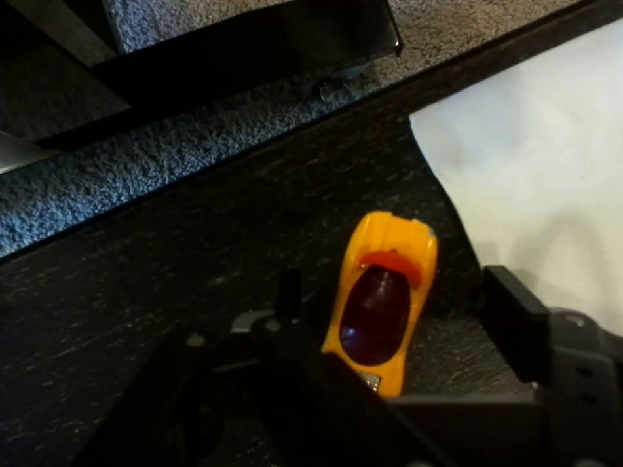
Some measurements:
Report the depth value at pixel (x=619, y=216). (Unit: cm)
17.6 centimeters, roughly.

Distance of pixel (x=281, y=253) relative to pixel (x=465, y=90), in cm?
Approximately 9.0 centimeters.

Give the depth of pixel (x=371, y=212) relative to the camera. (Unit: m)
Looks like 0.177 meters.

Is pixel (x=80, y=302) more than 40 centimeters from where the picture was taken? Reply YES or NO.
NO

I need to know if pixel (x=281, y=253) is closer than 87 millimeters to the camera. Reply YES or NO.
NO

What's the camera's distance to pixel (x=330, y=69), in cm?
About 47.8 centimeters.

